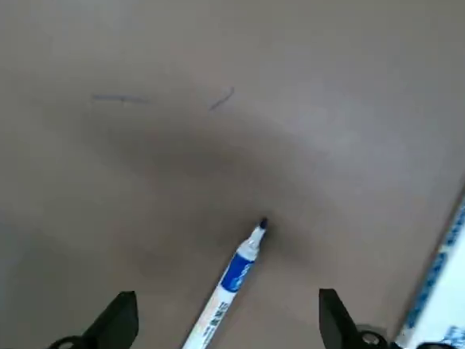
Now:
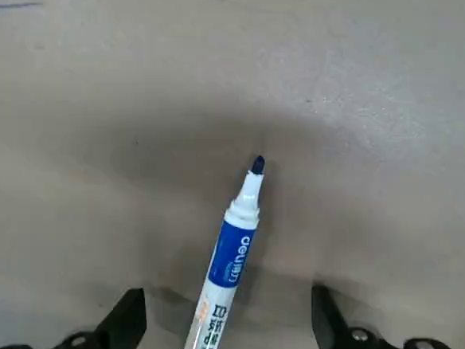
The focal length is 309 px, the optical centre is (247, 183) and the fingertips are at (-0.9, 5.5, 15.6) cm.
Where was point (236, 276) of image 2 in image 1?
[238, 286]
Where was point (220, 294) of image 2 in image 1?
[225, 295]
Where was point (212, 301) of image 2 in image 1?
[219, 299]
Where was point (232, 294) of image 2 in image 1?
[233, 296]
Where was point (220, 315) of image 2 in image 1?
[223, 308]
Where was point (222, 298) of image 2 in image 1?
[226, 298]
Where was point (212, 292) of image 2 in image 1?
[220, 293]
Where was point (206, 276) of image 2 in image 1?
[219, 283]
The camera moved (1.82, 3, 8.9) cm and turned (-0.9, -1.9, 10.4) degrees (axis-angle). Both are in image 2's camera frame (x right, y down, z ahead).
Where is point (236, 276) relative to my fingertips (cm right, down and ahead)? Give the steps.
In image 1: (238, 286)
Lens distortion: small
Without the rotation = (238, 286) rotated by (0.9, 1.9, -10.4) degrees = (266, 280)
Shift in x = 266 - 236 = 30 px
Pixels from centre = 266 - 247 = 19 px
Depth = (focal length * move right - pixels from centre * move ahead) / shift = (309 * 1.82 - 19 * 8.9) / 30 = (562.38 - 169.1) / 30 = 393.28 / 30 = 13.1 cm
Right of the camera = (x - centre x) * depth / focal length = (236 - 247) * 13.1 / 309 = -0.5 cm
Down from the camera = (y - centre y) * depth / focal length = (276 - 183) * 13.1 / 309 = 3.9 cm
Offset = (right, down, depth) - fingertips = (-0.5, 3.9, 13.1) - (-0.9, 5.5, 15.6) = (0.4, -1.6, -2.5) cm
Between the fingers? maybe
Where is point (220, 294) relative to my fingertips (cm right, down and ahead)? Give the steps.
In image 1: (225, 295)
Lens distortion: small
Without the rotation = (225, 295) rotated by (0.9, 1.9, -10.4) degrees = (255, 291)
Shift in x = 255 - 220 = 35 px
Pixels from centre = 255 - 247 = 8 px
Depth = (focal length * move right - pixels from centre * move ahead) / shift = (309 * 1.82 - 8 * 8.9) / 35 = (562.38 - 71.2) / 35 = 491.18 / 35 = 14.0 cm
Right of the camera = (x - centre x) * depth / focal length = (220 - 247) * 14.0 / 309 = -1.2 cm
Down from the camera = (y - centre y) * depth / focal length = (294 - 183) * 14.0 / 309 = 5.0 cm
Offset = (right, down, depth) - fingertips = (-1.2, 5.0, 14.0) - (-0.9, 5.5, 15.6) = (-0.3, -0.5, -1.6) cm
Between the fingers? yes
